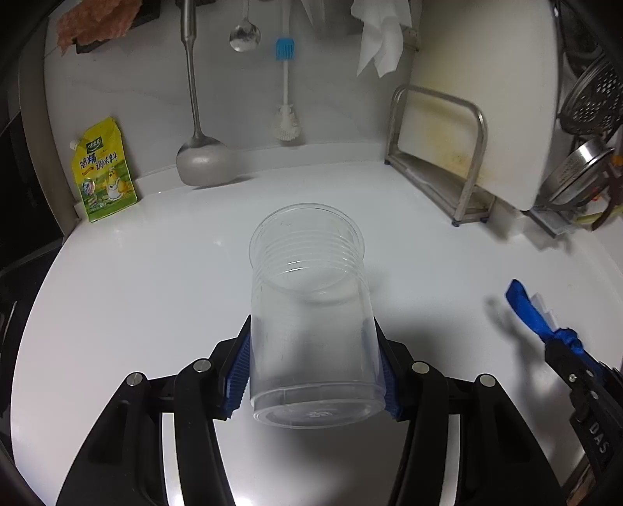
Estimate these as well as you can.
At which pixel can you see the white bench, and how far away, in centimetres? (155, 295), 21 centimetres
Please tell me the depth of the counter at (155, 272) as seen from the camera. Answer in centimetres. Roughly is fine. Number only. 23
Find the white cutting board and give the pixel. (486, 97)
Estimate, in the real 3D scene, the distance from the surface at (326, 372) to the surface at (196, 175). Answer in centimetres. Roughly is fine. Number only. 35
